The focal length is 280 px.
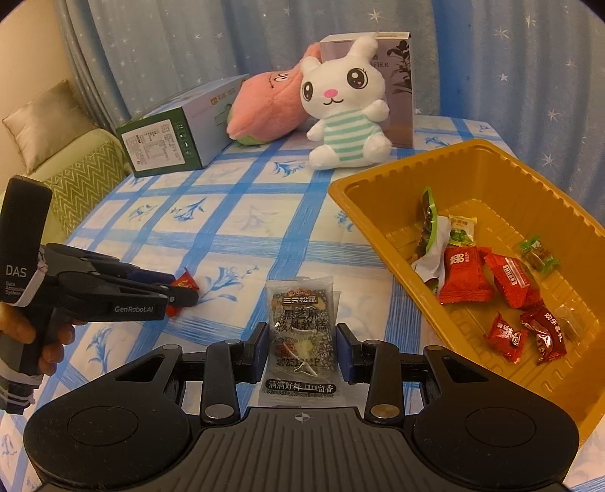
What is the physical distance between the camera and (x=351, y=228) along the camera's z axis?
0.299 metres

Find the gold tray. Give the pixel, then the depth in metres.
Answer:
(363, 177), 0.245 metres

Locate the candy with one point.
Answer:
(185,281)

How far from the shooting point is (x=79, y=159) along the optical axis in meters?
0.915

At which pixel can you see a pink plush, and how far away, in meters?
(264, 102), 0.423 meters

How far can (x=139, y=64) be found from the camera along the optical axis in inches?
31.66

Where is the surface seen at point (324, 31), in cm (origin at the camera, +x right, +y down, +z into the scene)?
(5.5, -55.7, 51.6)

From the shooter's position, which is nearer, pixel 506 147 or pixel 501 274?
pixel 501 274

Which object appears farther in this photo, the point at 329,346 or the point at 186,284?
the point at 186,284

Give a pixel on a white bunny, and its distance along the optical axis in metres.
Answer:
(343, 109), 0.324 metres

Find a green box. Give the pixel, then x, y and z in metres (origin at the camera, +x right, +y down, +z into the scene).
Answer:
[162, 147], at (-0.263, -0.216, 0.461)

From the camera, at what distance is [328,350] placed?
133 millimetres

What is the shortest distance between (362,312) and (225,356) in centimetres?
16.6

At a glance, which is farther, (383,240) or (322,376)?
(383,240)

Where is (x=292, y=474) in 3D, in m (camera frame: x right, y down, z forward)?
(-0.002, 0.037, 0.040)

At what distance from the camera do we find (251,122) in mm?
420

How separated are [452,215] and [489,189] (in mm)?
62

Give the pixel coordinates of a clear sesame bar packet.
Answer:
(300, 341)

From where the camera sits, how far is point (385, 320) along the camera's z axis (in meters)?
0.222

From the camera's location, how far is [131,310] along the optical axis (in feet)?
0.551

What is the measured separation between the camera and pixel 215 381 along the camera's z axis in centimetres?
7.0

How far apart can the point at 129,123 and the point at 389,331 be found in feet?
1.873

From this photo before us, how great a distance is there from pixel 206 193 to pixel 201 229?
8.8 centimetres
